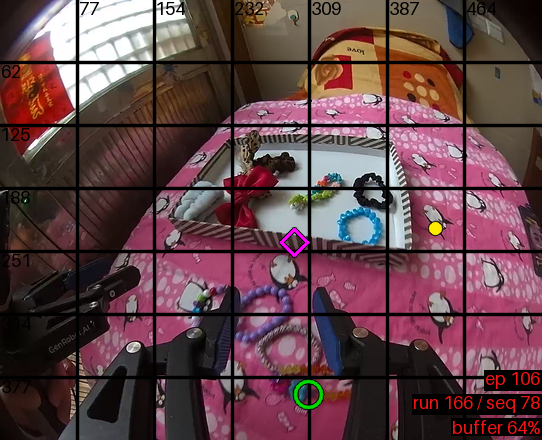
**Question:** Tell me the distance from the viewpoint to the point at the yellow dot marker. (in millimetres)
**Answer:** about 223 mm

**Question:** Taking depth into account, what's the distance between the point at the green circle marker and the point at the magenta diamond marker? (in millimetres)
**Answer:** about 161 mm

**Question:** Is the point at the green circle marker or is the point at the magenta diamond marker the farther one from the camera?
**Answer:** the point at the magenta diamond marker

